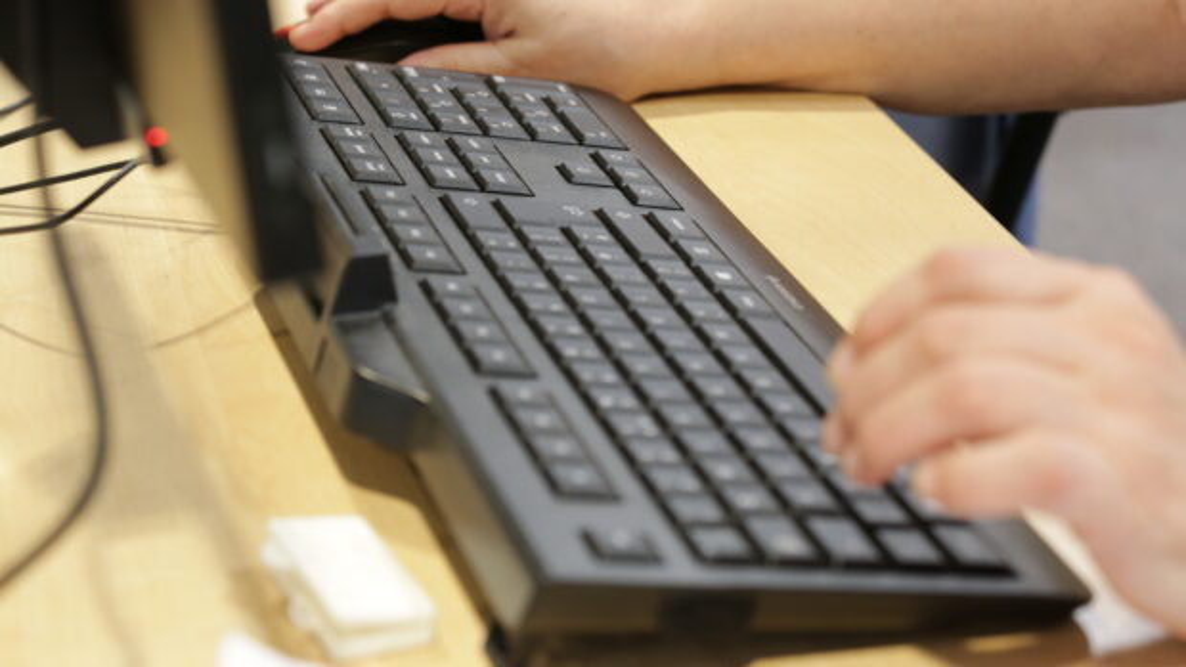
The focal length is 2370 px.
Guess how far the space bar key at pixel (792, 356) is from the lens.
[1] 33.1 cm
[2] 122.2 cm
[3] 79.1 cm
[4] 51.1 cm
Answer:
3
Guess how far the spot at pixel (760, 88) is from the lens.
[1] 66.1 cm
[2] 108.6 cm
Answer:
2
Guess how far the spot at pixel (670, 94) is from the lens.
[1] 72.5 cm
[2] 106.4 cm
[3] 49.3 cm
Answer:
2
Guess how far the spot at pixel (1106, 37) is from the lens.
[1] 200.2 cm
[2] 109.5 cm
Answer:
2
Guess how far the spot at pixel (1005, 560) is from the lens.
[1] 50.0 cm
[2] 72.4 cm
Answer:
2
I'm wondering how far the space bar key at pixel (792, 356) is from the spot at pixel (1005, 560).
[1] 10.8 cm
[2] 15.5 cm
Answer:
1
